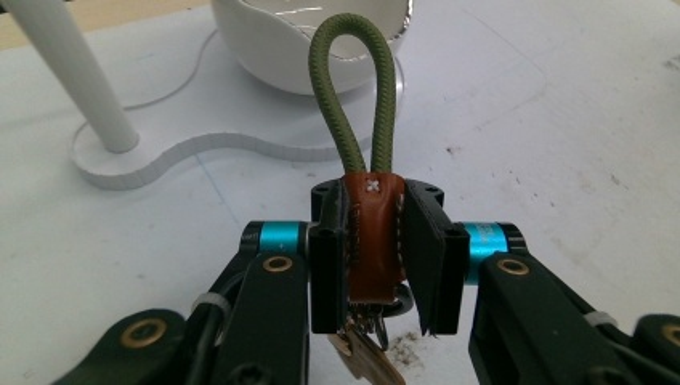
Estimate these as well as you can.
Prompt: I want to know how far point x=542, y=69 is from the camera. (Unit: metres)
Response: It's about 0.354 metres away.

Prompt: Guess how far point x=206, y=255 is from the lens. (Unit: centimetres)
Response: 20.8 centimetres.

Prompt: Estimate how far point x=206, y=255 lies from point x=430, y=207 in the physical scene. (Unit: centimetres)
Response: They're about 16.2 centimetres apart.

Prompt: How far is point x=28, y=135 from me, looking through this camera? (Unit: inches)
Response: 9.1 inches or so.

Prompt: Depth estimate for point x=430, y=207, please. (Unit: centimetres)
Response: Roughly 8.7 centimetres from the viewpoint.

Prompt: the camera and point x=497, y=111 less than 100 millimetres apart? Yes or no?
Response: No.

